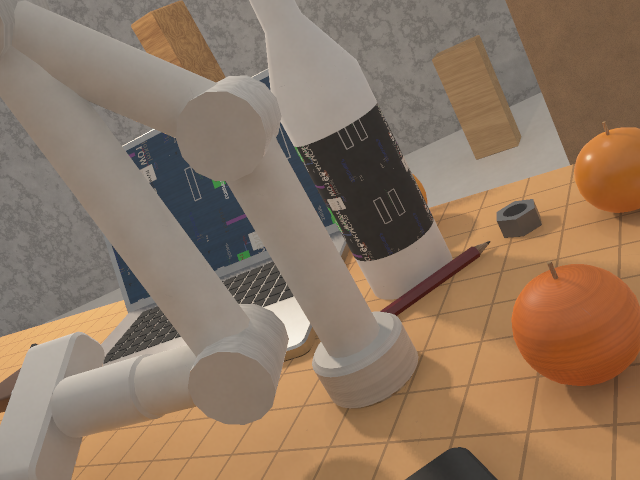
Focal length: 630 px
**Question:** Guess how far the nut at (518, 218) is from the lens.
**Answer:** about 515 mm

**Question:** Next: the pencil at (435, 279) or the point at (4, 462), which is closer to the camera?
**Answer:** the point at (4, 462)

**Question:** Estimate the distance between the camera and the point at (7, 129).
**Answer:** about 3934 mm

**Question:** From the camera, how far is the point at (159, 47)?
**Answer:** about 1745 mm

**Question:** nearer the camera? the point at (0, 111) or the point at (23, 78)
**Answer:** the point at (23, 78)

